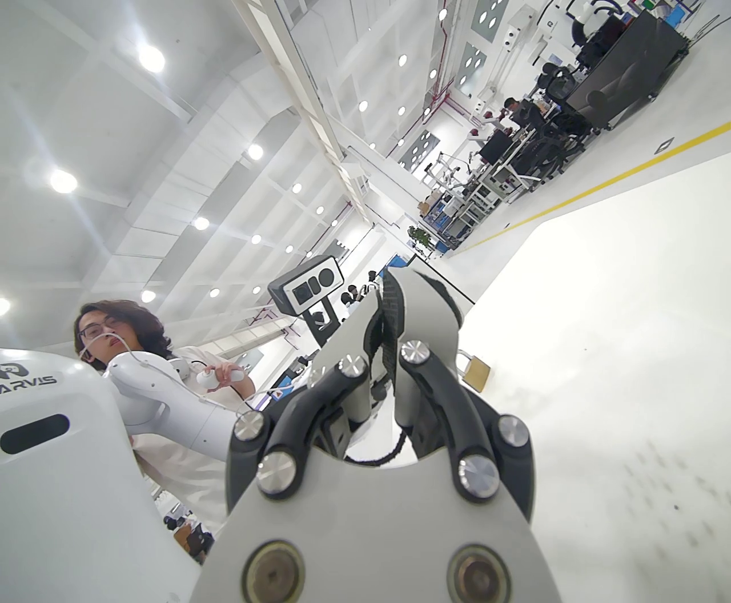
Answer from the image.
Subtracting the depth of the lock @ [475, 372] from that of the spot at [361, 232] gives 5.98 m.
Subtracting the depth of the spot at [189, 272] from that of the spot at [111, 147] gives -1.82 m.
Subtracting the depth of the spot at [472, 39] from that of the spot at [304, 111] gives -1.39 m.
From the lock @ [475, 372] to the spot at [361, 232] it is 6.16 m.
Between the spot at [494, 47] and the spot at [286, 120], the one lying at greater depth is the spot at [494, 47].
